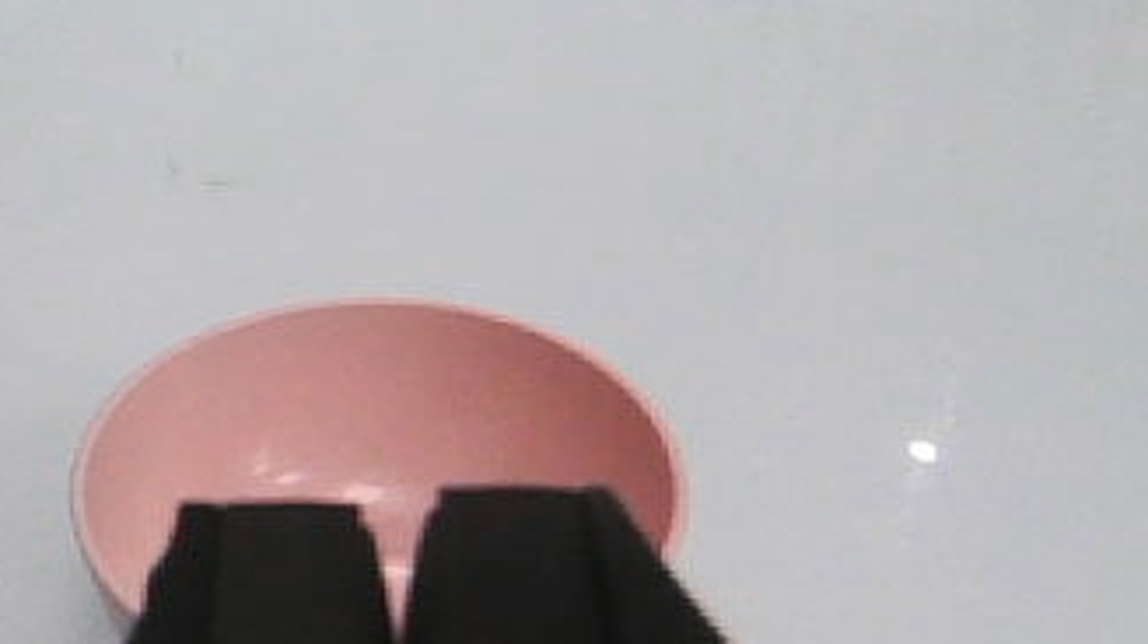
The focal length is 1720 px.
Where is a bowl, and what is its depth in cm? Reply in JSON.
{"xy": [341, 404], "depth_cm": 43.9}
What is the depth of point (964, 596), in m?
0.430
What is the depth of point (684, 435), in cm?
48.7
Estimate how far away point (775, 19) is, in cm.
74.6
